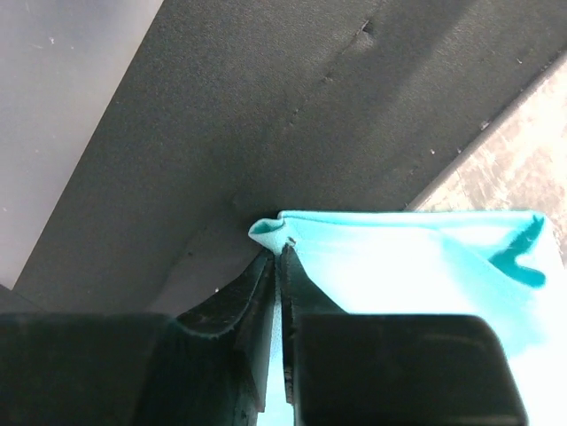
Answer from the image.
Tell me: the teal cloth seen at (416,257) or pixel (277,90), which is nearer the camera?
[a] the teal cloth seen at (416,257) [b] pixel (277,90)

[b] pixel (277,90)

Tell me: pixel (149,296) or pixel (164,18), which is nearer the camera?
[a] pixel (164,18) [b] pixel (149,296)

[a] pixel (164,18)

Tell me: pixel (174,286) or pixel (203,405), which is nearer the camera?
[a] pixel (203,405) [b] pixel (174,286)

[a] pixel (203,405)

Please compute the straight-line distance between the teal cloth seen at (416,257) and pixel (149,296).
[a] 12.3 centimeters [b] 3.2 centimeters [c] 23.8 centimeters [d] 6.3 centimeters

[a] 12.3 centimeters

how far away is pixel (58,182) from the camera in this shot
[a] 22.7 centimeters [b] 13.7 centimeters

[b] 13.7 centimeters

what is distance of pixel (68,271) to the camera
[a] 7.3 centimeters [b] 15.4 centimeters [c] 10.6 centimeters

[b] 15.4 centimeters

What's the 3D distance pixel (58,182) to pixel (277,90)?
[a] 9.4 centimeters [b] 16.4 centimeters

[a] 9.4 centimeters

